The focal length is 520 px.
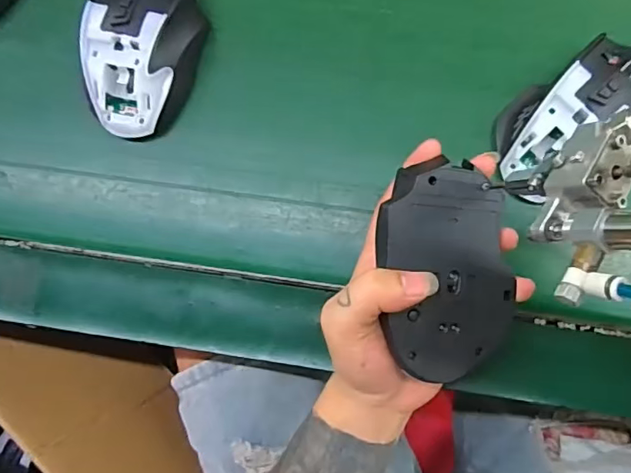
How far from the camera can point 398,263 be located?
264 mm

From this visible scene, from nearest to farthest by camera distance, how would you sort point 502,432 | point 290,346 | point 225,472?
point 290,346 < point 225,472 < point 502,432

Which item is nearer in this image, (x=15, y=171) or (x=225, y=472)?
(x=15, y=171)

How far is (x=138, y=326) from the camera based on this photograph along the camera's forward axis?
352mm

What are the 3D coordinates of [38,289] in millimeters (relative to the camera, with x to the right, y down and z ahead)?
(-186, 37, 372)

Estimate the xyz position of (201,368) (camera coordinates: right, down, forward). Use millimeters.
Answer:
(-89, 106, 423)

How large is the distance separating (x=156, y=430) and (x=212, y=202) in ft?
1.12

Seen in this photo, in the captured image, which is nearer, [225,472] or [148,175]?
[148,175]

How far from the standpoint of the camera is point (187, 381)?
434 millimetres

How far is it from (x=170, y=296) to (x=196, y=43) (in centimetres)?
17.4

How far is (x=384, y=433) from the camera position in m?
0.30

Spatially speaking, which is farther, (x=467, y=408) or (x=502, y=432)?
(x=467, y=408)

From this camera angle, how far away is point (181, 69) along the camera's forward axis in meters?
0.37

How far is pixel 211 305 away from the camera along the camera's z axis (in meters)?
0.35

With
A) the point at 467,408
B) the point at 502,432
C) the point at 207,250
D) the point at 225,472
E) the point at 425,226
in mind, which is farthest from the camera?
the point at 467,408

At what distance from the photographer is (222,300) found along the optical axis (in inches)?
13.78

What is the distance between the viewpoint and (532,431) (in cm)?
44.7

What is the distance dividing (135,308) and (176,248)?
5.3cm

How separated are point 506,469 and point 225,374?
275 millimetres

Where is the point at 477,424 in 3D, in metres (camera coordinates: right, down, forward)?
(0.165, 0.192, 0.509)

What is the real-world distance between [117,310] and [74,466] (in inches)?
9.94

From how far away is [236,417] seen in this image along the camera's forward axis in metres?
0.41

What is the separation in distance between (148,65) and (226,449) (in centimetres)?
29.0
